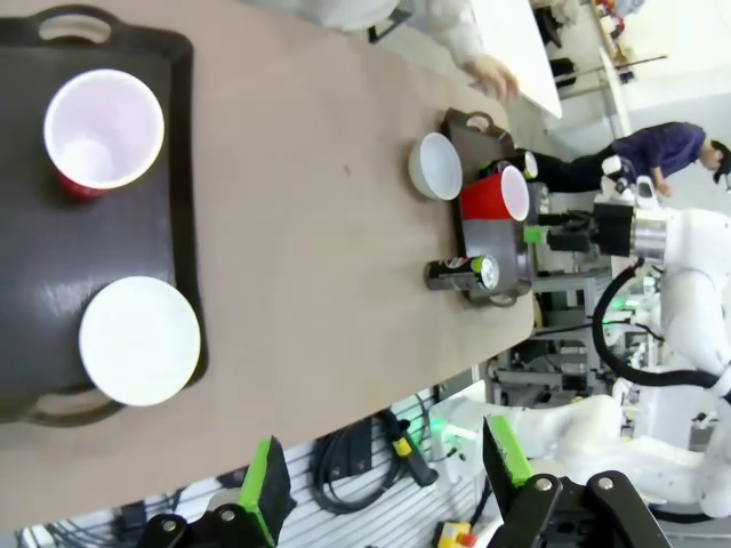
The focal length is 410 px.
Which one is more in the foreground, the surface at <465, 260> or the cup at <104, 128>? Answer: the cup at <104, 128>
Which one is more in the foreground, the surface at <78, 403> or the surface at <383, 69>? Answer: the surface at <78, 403>
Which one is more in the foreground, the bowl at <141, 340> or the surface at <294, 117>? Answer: the bowl at <141, 340>
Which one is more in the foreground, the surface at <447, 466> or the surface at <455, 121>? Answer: the surface at <455, 121>
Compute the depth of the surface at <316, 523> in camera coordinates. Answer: approximately 0.764 m
